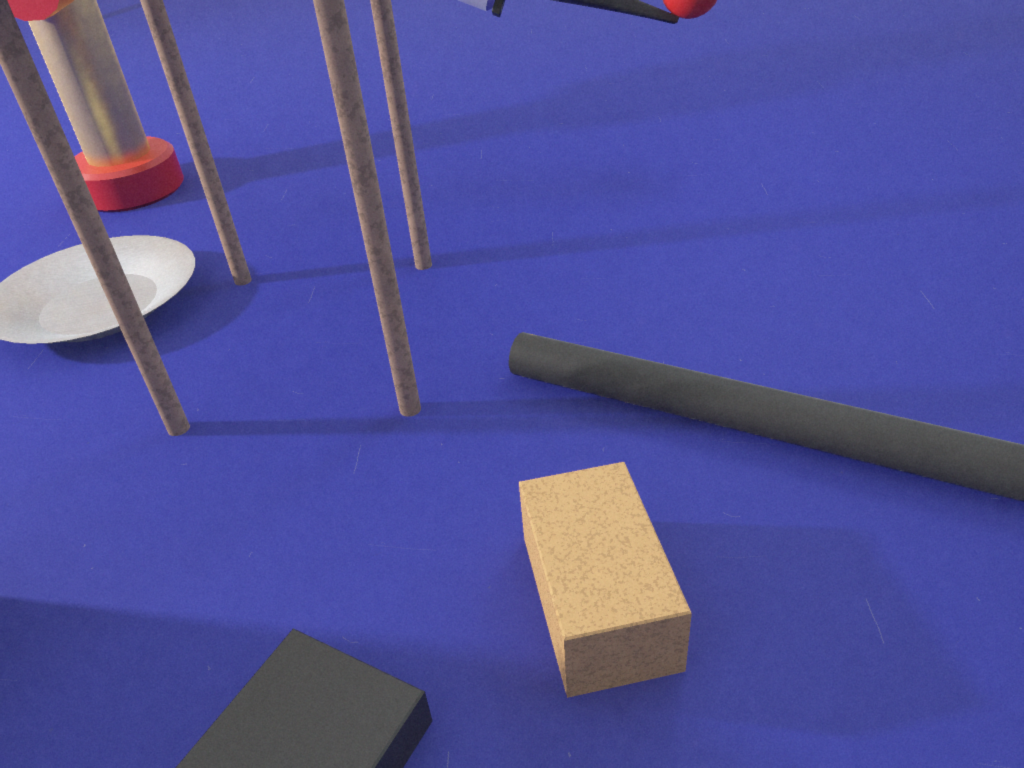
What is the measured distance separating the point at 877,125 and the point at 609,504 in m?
0.555

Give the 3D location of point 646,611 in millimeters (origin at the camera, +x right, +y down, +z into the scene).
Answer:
(48, 82, 288)

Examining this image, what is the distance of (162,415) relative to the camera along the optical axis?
1.435 ft

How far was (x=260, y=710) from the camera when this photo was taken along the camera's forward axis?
287 millimetres

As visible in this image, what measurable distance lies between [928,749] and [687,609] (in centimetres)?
9.5

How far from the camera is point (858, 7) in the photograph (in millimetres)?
1012

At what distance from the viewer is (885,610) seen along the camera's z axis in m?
0.325

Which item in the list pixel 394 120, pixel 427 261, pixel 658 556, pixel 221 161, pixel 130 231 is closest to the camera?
pixel 658 556

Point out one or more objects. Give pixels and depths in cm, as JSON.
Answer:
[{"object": "box", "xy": [603, 580], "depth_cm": 30.0}]

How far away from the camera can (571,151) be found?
2.360 feet

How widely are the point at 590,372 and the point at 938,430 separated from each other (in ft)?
0.552

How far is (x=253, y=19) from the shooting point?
1204 millimetres

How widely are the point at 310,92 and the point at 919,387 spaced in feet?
2.409

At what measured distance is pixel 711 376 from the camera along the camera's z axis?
0.412 m

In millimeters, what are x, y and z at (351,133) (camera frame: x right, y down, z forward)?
(-69, -108, 345)

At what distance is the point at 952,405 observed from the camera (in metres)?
0.418

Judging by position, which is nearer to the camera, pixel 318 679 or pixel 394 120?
pixel 318 679

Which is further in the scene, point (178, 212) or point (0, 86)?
point (0, 86)
